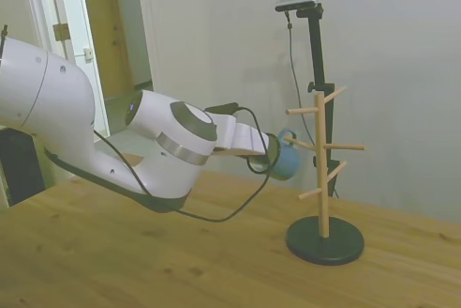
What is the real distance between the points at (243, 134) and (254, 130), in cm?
2.5
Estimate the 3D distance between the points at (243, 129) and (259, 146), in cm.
4.4
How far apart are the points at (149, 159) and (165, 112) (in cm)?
8.7
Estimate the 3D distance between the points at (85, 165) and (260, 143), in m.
0.33
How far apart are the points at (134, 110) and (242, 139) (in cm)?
20.3
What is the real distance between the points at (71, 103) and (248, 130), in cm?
32.0
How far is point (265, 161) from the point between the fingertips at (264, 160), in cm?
1.0
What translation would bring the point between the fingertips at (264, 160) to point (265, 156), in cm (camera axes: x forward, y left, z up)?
-0.9, 0.0, 1.0
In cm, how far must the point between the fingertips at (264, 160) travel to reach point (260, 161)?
2.6
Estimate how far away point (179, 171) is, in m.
0.62
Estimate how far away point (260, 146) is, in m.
0.68
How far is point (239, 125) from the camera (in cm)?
68.1
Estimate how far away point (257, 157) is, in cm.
79.5
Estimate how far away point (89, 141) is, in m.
0.66
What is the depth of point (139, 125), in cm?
62.6
